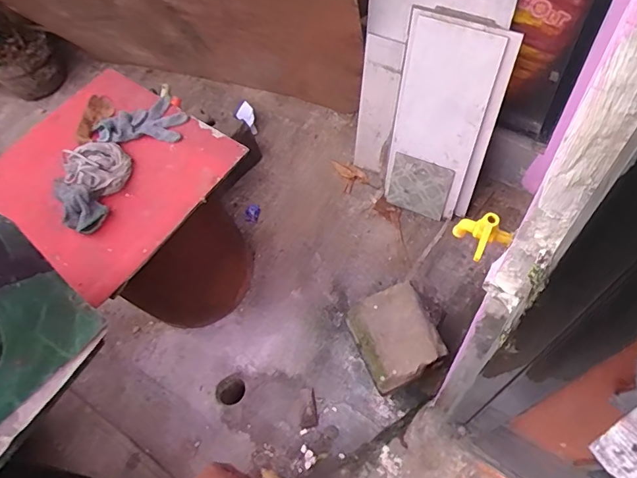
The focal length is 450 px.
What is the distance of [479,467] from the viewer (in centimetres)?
97.9

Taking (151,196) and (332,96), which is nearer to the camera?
(151,196)

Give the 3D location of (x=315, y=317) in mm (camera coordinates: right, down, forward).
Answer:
(-5, 226, 1317)

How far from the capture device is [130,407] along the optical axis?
4.110 feet

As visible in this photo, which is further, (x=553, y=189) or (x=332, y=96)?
(x=332, y=96)

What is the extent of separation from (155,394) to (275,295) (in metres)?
0.405

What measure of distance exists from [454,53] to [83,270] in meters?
0.958

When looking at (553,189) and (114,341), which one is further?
(114,341)

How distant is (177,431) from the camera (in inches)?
48.26

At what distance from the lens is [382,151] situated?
4.657ft

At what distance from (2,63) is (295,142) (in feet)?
2.851

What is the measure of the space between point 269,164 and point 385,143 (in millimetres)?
415

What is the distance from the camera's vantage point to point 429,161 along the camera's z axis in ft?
4.253

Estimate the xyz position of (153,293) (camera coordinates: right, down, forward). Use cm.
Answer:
(-38.5, 12.7, 111.9)

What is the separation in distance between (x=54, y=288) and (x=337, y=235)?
85.7cm

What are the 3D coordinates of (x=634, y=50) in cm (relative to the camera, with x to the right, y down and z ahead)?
(13.9, -8.3, 18.6)

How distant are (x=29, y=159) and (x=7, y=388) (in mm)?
477

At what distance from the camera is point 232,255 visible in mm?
1141

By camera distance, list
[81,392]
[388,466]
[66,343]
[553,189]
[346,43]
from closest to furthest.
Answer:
[553,189] → [66,343] → [388,466] → [81,392] → [346,43]

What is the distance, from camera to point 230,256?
1.140 meters

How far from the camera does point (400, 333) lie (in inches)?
44.16

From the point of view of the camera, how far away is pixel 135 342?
1.318 metres

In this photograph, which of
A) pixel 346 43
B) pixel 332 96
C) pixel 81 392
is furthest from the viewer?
pixel 332 96
